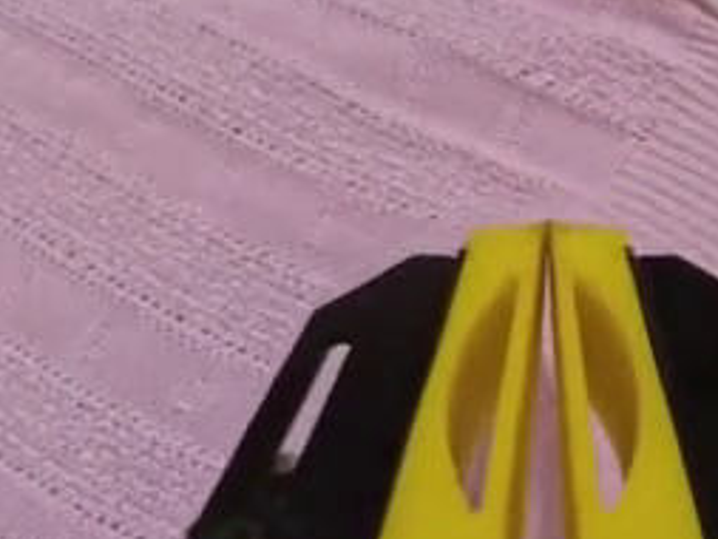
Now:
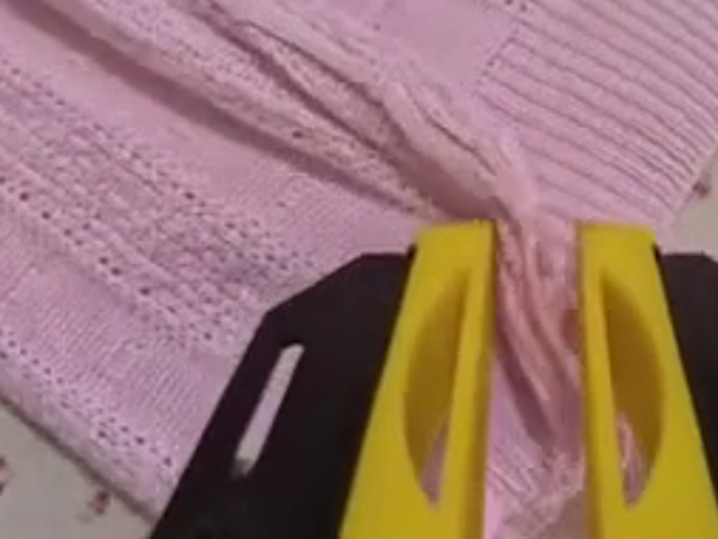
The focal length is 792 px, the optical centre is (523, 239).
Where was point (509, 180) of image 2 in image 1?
out of view
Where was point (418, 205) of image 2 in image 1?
out of view
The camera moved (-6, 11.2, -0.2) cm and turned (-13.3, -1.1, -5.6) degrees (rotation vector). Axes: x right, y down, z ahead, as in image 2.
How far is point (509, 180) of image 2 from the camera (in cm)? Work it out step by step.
Same point in image 1: out of view, so can't triangulate
Estimated depth ≈ 19.4 cm
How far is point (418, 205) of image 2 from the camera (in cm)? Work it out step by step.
Same point in image 1: out of view, so can't triangulate
Estimated depth ≈ 19.8 cm
